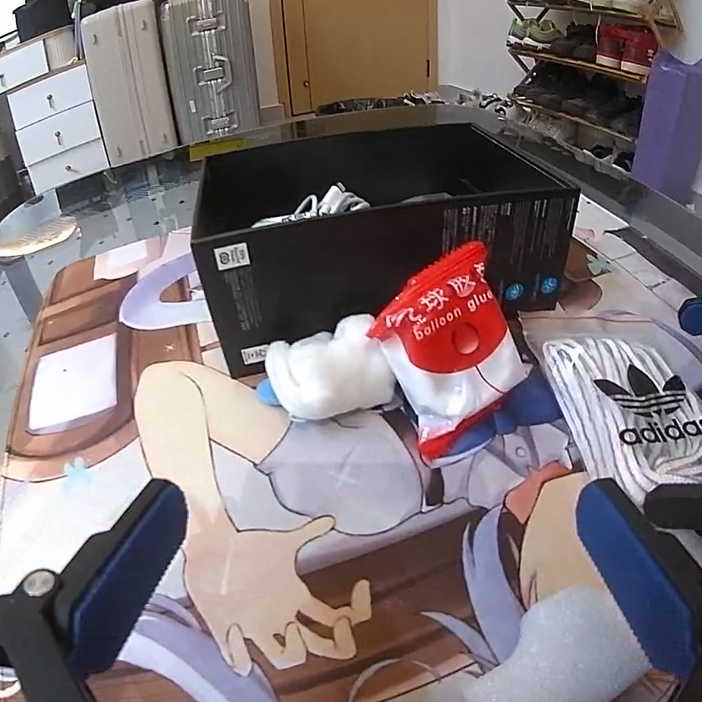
The distance separating the printed mat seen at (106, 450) and the black box seen at (387, 245) is roughly 155mm.
As far as I can tell, the white plush is 178mm from the camera.
For the white plush, the width is 46mm.
